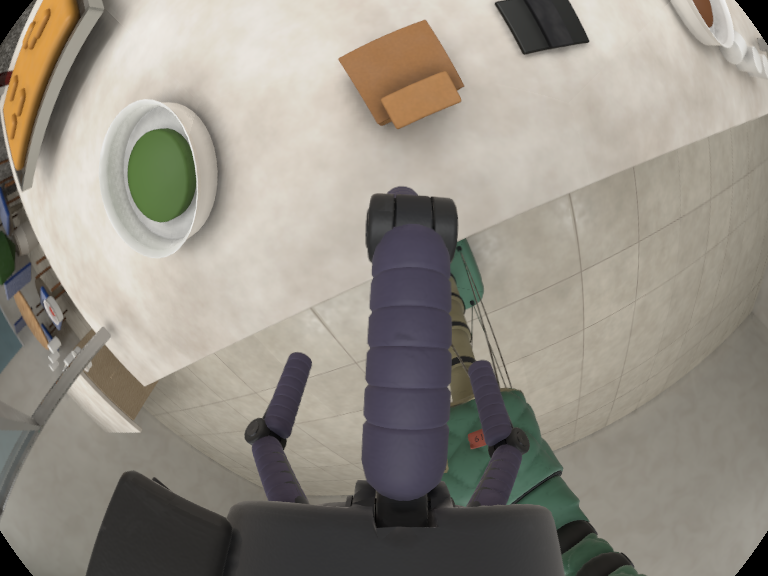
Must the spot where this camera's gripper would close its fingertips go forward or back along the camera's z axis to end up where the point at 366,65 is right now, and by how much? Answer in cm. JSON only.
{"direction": "forward", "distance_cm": 16.2}

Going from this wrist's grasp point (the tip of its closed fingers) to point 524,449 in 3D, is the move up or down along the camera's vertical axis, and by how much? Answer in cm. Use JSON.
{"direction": "down", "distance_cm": 5.4}

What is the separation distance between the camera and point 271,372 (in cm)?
218.3

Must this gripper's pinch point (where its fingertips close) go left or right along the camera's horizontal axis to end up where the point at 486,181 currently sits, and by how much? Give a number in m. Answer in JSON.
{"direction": "right", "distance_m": 0.190}

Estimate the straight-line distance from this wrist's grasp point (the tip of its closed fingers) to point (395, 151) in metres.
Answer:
0.413

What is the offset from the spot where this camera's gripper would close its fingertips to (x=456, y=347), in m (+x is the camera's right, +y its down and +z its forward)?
(0.253, 0.194, 0.804)

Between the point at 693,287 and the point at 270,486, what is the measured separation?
11.952 ft

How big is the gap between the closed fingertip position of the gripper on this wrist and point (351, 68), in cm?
36.6

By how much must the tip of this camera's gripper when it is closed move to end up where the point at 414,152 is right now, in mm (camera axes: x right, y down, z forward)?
(50, -260, 319)

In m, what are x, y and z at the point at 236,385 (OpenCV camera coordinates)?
(-1.476, 0.976, 2.348)

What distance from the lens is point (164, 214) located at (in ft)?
1.508

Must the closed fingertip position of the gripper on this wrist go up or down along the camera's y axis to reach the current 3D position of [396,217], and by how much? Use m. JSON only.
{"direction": "up", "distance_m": 0.029}

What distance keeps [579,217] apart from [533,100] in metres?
1.367

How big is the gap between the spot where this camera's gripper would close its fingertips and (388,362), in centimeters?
9.2

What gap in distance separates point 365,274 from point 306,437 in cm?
299.4

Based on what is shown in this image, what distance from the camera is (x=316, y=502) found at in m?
4.238

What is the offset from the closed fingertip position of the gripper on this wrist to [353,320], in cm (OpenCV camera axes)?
(-21.0, 20.2, 169.9)

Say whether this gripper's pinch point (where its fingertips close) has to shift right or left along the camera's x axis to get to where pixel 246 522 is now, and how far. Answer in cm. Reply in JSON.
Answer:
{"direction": "left", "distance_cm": 2.8}

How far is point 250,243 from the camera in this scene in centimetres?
55.2

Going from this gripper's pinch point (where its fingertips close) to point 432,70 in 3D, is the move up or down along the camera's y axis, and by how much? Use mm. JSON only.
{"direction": "up", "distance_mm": 319}
